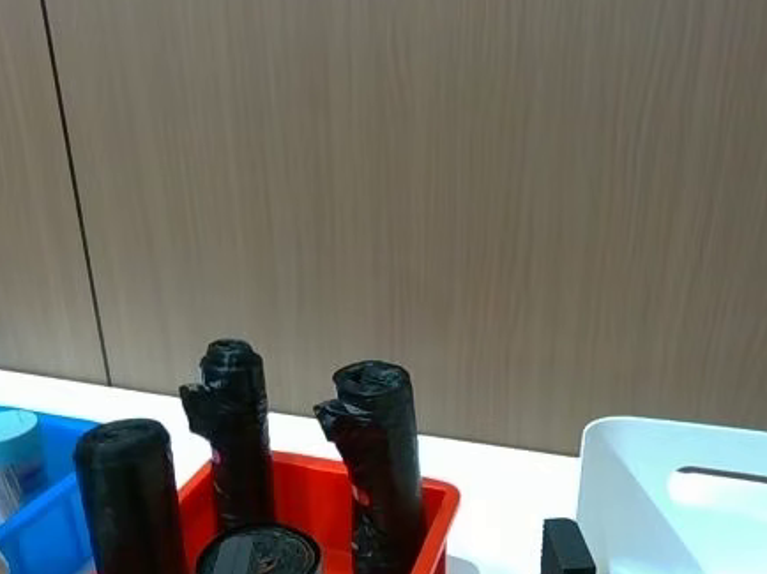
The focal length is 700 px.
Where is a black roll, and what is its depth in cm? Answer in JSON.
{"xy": [126, 470], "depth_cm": 32.5}
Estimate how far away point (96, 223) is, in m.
0.685
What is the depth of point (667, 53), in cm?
48.0
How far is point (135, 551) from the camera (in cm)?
33.7
